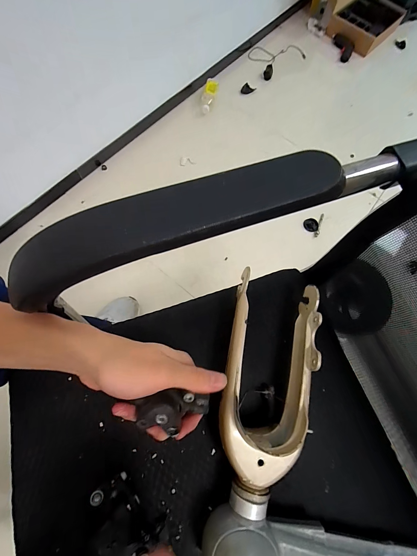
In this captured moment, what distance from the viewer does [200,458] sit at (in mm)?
306

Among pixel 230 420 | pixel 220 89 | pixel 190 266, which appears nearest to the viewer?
pixel 230 420

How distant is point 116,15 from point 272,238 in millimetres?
788

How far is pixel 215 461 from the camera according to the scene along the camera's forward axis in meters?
0.307

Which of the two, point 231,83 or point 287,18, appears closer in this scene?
point 231,83

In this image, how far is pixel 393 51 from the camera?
1287 millimetres

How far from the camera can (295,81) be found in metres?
1.280

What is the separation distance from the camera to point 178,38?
2.915ft

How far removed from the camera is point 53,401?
12.17 inches

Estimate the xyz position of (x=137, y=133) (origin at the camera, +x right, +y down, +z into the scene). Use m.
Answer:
(-0.297, -0.609, 1.070)

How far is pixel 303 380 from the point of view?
297 millimetres

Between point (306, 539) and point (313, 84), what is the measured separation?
66.37 inches

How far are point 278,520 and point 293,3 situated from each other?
201.5cm

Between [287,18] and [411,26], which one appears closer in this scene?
[287,18]

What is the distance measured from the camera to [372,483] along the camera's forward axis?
0.348 m

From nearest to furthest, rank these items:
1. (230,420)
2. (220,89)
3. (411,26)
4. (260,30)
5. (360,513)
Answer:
(230,420) < (360,513) < (220,89) < (260,30) < (411,26)

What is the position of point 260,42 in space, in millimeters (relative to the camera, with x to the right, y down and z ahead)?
(258, -1175, 1268)

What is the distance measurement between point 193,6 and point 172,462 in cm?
115.7

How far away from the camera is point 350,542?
0.270 m

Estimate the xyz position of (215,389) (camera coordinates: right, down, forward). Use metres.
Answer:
(0.006, 0.100, 0.227)

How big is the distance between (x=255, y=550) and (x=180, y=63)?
4.611 feet

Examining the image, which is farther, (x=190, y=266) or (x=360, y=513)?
(x=190, y=266)

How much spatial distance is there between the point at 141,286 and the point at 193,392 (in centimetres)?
72.0
